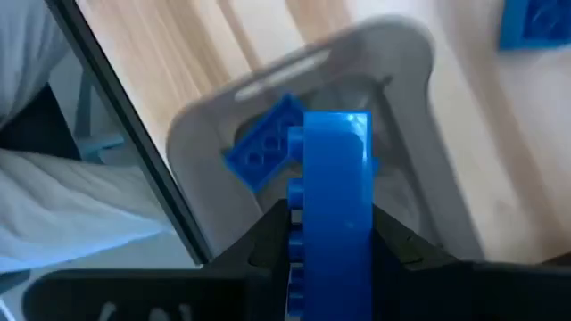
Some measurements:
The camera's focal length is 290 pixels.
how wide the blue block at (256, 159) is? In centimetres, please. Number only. 3.0
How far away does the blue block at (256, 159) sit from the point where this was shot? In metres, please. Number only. 0.201
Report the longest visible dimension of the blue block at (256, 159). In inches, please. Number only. 2.5
